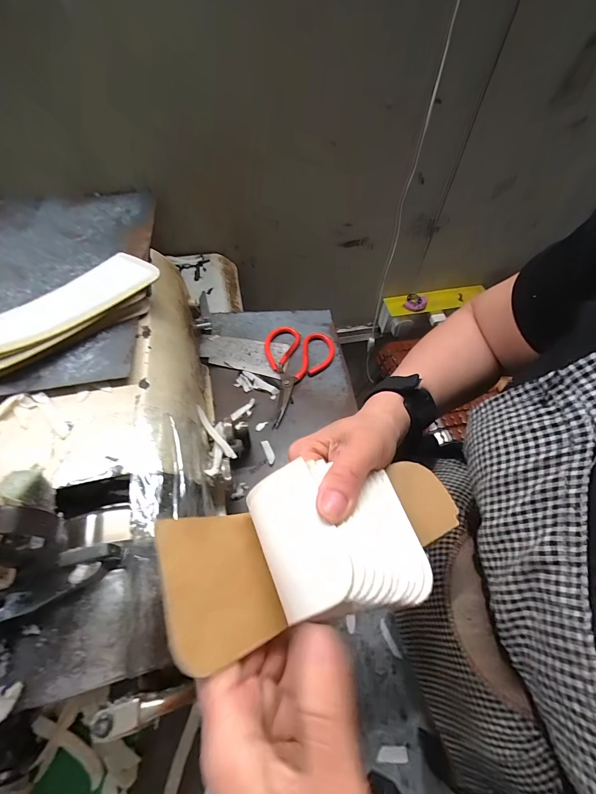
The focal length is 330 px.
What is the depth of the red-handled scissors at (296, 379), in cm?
49.3
